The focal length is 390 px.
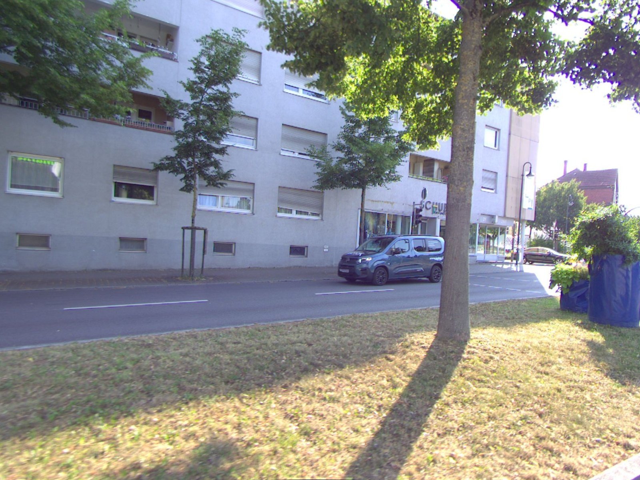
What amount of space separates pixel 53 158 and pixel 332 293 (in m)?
10.9

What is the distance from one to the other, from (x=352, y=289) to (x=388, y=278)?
3027 mm

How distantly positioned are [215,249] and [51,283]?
21.6 ft

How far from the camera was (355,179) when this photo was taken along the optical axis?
20.2 metres

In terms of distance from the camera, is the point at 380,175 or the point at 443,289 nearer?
the point at 443,289

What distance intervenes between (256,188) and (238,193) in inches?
33.5

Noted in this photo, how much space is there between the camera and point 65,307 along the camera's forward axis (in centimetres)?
770

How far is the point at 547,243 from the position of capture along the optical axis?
4865 centimetres

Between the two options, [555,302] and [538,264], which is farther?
[538,264]

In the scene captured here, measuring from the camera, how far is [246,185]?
17.3m

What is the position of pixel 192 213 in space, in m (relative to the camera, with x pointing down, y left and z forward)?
(-0.91, 4.51, 13.87)

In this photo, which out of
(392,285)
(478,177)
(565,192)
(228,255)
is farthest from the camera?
(565,192)

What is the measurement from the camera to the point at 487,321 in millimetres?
6538

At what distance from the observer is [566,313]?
753 centimetres

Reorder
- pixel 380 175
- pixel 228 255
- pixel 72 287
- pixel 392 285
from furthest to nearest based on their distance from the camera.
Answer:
1. pixel 380 175
2. pixel 228 255
3. pixel 392 285
4. pixel 72 287

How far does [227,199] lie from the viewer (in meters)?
17.2

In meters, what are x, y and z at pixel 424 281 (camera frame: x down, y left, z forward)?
(1.48, -3.90, 14.79)

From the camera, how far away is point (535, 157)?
28.7 metres

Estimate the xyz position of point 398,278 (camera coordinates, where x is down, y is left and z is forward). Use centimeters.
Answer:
(135, -287, 1454)

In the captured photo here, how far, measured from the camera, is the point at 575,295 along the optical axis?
27.1ft

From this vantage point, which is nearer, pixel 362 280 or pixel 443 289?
pixel 443 289

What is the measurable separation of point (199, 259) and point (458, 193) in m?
13.1

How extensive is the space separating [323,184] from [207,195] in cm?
493
